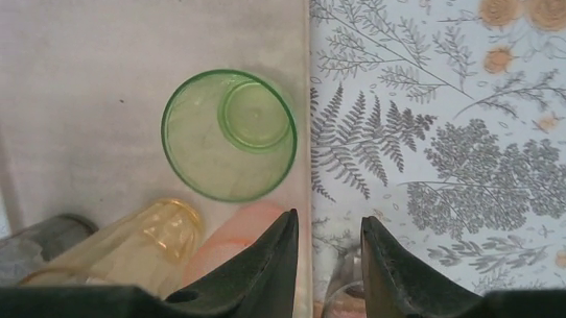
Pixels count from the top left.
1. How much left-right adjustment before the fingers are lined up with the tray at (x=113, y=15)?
7 in to the left
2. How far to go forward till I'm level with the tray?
Around 8 in
